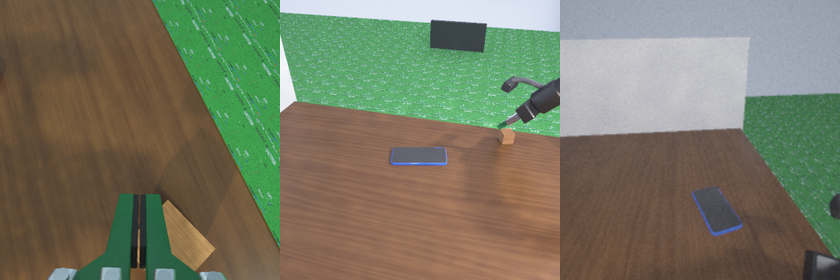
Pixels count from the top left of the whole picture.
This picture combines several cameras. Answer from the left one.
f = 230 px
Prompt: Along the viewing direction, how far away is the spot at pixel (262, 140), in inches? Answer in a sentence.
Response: The spot at pixel (262, 140) has a depth from the camera of 37.4 inches.

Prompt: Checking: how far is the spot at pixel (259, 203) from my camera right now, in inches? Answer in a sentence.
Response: From where the picture was taken, the spot at pixel (259, 203) is about 34.8 inches away.

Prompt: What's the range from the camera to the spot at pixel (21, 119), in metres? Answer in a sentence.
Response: The spot at pixel (21, 119) lies at roughly 0.185 metres from the camera.

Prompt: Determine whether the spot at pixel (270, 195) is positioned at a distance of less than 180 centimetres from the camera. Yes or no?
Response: Yes.

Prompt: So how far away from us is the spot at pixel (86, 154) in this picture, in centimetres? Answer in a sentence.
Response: The spot at pixel (86, 154) has a depth from the camera of 17.1 centimetres.

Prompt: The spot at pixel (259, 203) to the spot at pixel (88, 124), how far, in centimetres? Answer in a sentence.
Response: A straight line from the spot at pixel (259, 203) to the spot at pixel (88, 124) would be 90.9 centimetres long.

